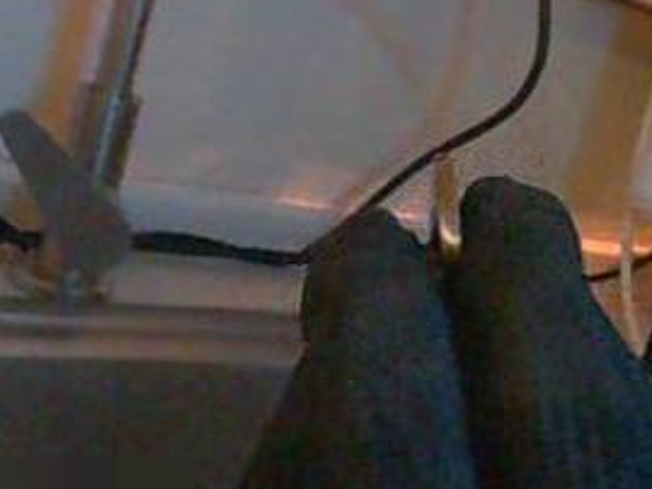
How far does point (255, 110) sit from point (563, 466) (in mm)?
434

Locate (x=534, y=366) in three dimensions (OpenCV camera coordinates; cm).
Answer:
(1.5, 0.9, 7.0)

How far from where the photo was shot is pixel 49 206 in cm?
35.8

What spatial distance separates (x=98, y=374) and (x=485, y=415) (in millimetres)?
333

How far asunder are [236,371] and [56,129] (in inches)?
5.20

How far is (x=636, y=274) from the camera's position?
1.746ft

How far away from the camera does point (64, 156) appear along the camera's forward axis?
1.153ft

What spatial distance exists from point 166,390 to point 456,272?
326mm

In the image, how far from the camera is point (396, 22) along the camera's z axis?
0.508 metres

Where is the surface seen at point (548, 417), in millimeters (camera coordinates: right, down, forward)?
(15, 11, 66)

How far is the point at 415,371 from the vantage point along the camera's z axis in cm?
6.9

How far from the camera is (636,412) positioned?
6.6 centimetres

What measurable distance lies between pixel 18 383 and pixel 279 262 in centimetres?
17.1

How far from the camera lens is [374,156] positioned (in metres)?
0.534

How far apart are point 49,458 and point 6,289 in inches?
2.75

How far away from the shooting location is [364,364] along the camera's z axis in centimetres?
6.9

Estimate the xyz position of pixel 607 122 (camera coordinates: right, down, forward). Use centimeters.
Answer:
(17.8, -7.7, 61.1)

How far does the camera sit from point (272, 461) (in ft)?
0.219
